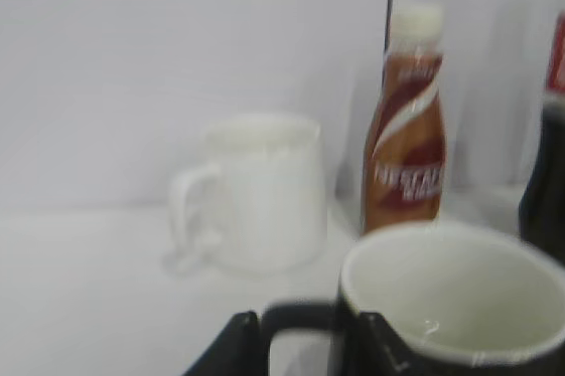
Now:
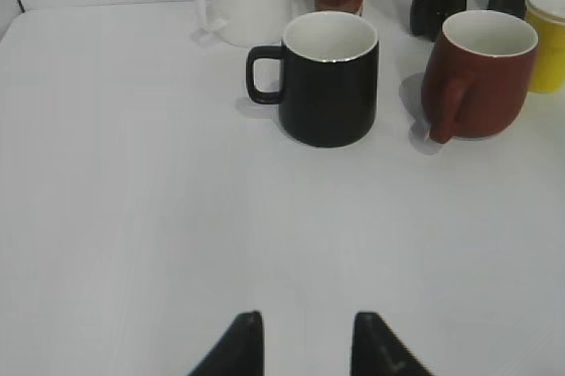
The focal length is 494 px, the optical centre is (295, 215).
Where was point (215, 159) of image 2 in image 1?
out of view
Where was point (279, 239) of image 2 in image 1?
out of view
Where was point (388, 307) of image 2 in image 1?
out of view
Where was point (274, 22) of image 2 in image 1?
[302, 238]
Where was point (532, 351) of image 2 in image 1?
out of view
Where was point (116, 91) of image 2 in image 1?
out of view
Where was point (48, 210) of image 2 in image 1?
out of view
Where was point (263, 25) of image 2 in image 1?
[284, 243]
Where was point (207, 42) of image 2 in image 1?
[191, 269]
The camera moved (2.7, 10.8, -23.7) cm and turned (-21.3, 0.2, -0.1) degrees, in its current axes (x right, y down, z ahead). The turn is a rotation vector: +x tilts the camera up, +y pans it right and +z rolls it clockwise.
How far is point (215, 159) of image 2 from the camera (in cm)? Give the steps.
Match in image 1: out of view, so can't triangulate
Depth by eye ≈ 43.0 cm
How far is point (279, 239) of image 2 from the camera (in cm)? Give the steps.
Match in image 1: out of view, so can't triangulate
Depth by eye ≈ 36.7 cm
